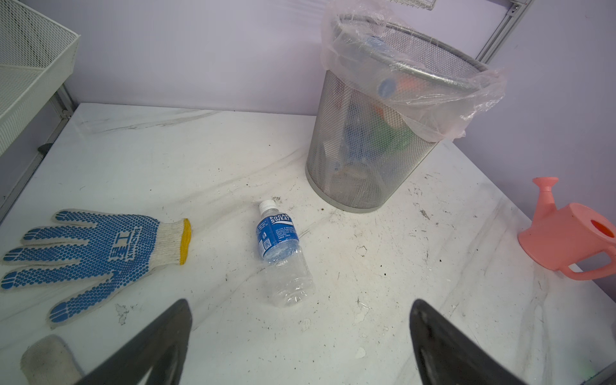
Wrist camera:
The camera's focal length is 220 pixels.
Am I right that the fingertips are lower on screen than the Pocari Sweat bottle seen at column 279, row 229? Yes
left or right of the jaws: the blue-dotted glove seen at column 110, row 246 Left
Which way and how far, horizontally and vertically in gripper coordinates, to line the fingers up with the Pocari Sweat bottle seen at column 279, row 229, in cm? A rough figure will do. Left: 3 cm / down: 11 cm
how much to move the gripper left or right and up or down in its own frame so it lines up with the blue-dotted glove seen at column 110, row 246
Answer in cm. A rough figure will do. Left: 28 cm / down: 13 cm
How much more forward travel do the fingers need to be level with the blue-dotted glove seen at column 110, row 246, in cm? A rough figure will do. Approx. 19 cm
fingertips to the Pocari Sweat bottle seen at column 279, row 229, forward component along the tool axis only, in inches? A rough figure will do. Approx. 8 in
